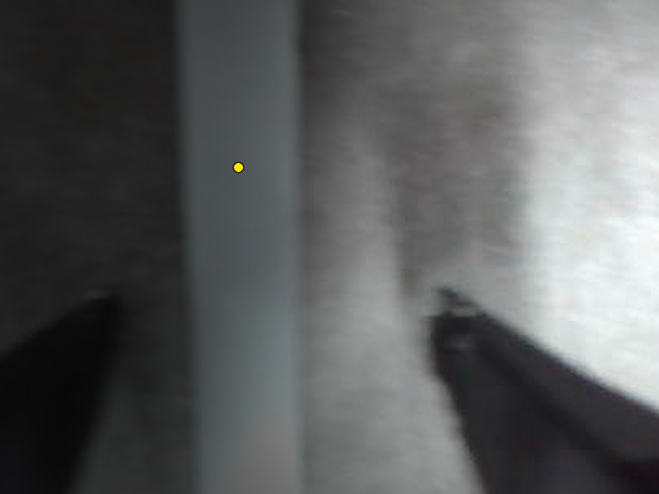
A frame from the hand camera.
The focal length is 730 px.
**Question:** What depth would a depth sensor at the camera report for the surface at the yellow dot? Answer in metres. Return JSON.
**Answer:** {"value_m": 0.124}

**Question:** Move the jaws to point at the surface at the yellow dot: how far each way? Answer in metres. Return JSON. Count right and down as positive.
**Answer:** {"right_m": -0.007, "down_m": -0.027}

